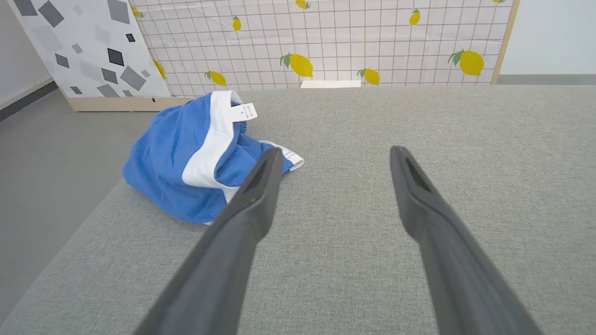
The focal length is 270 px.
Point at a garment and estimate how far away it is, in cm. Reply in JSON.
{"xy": [194, 153], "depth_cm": 25.6}
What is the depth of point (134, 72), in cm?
110.1
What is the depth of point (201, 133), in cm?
28.3
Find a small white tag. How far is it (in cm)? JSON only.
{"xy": [242, 113], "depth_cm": 29.1}
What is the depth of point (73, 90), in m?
1.200
